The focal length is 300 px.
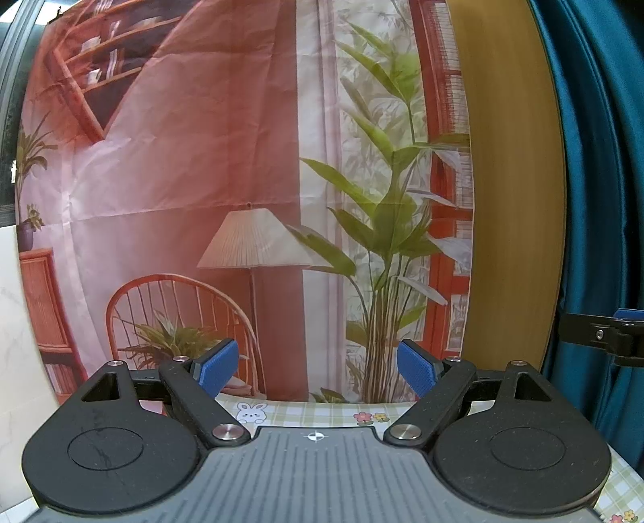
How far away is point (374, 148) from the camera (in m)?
0.568

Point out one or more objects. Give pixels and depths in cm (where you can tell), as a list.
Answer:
- tall leafy plant (387, 225): 60.6 cm
- creased printed backdrop (169, 169): 54.9 cm
- green-and-cream checked cloth (306, 414): 64.5 cm
- teal curtain (600, 161)
- pleated lamp (254, 241): 59.9 cm
- round-backed wire chair (177, 310)

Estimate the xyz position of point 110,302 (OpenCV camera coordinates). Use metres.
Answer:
(-0.510, 0.076, 0.613)

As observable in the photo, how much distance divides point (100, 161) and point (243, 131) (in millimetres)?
357

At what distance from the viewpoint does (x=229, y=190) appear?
56.8 cm

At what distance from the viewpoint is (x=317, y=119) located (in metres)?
0.546

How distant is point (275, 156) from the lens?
559mm

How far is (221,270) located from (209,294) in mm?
67

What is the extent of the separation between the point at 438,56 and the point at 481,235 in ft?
1.448

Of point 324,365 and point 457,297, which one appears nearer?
point 457,297

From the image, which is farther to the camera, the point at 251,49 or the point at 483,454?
the point at 251,49

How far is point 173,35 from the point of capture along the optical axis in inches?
18.31

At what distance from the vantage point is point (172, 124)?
52.5 centimetres

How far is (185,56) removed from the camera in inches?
19.11

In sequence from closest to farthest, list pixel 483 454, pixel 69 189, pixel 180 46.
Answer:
pixel 483 454 → pixel 180 46 → pixel 69 189

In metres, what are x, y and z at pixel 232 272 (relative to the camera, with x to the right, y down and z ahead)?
(-0.178, 0.003, 0.616)

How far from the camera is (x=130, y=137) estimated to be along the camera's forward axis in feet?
1.713

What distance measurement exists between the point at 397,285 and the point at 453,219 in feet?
0.631
